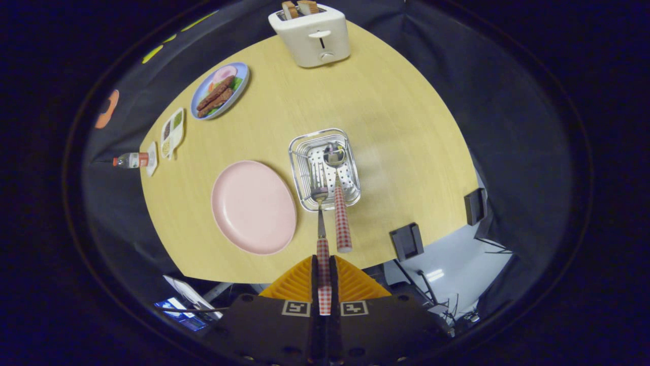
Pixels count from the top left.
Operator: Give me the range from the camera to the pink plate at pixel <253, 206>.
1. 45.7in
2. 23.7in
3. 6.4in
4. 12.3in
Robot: 4. 12.3in
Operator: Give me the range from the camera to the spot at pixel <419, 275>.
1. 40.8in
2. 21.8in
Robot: 1. 40.8in
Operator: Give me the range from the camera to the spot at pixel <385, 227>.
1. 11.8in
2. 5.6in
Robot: 1. 11.8in
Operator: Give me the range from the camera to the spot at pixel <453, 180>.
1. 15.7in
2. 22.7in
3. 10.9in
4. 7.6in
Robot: 3. 10.9in
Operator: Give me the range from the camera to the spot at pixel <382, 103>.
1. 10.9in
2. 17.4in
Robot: 1. 10.9in
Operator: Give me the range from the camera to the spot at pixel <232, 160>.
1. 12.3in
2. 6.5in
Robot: 1. 12.3in
